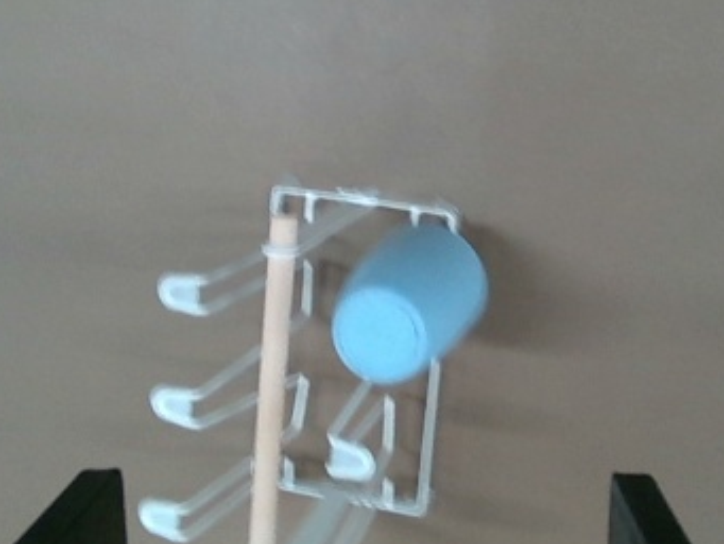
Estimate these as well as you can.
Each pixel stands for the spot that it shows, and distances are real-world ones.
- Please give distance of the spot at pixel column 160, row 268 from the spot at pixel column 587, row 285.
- 32.2 cm.
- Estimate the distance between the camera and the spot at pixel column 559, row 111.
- 54.1 cm.
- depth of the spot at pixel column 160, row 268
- 64.7 cm.
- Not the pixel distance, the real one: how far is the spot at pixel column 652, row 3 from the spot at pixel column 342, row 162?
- 23.7 cm.
